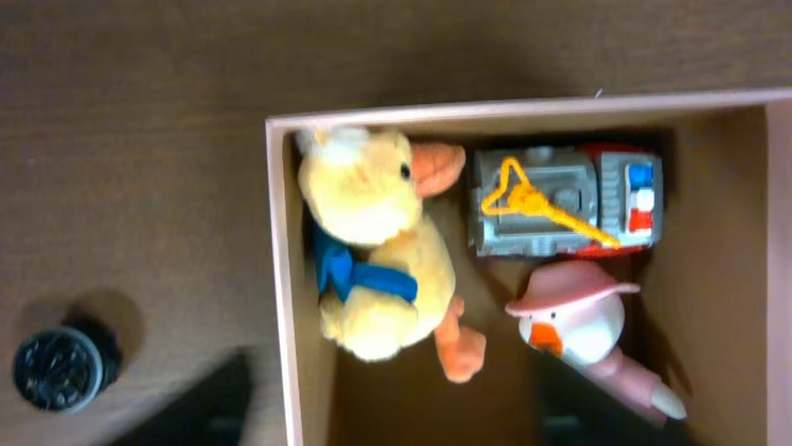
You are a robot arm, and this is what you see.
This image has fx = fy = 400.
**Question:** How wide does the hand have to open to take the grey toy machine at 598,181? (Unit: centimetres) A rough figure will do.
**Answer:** Best guess: 5 cm.

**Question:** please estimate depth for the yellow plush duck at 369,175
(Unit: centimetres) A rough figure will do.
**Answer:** The camera is 15 cm from the yellow plush duck at 369,175.

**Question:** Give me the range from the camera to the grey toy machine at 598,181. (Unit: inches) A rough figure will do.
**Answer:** Somewhere near 7 in.

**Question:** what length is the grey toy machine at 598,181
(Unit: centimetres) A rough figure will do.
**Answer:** Maybe 8 cm.

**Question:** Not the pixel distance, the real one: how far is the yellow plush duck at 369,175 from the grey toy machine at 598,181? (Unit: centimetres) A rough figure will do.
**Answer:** About 10 cm, straight-line.

